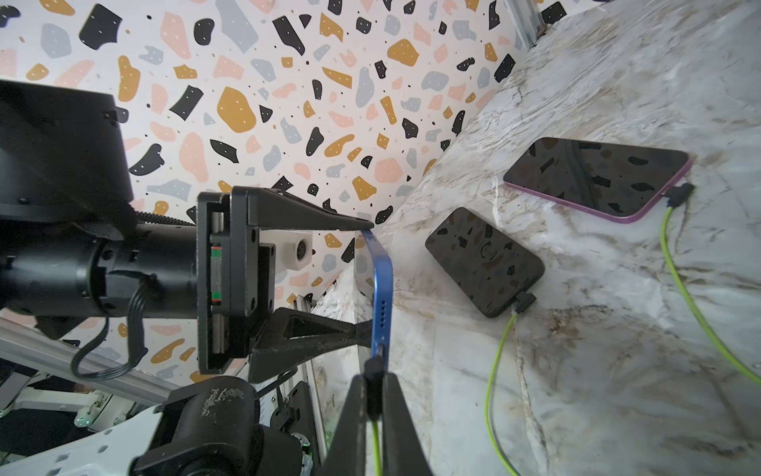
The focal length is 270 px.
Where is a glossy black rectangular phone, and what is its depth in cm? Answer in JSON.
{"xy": [484, 261], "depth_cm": 28.6}
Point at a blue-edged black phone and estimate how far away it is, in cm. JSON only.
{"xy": [382, 288], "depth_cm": 10.3}
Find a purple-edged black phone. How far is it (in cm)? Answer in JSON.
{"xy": [597, 177], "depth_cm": 25.1}
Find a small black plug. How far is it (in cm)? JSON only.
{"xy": [373, 367], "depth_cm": 9.1}
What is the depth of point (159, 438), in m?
0.220
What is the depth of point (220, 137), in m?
0.456
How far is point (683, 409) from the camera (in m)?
0.145
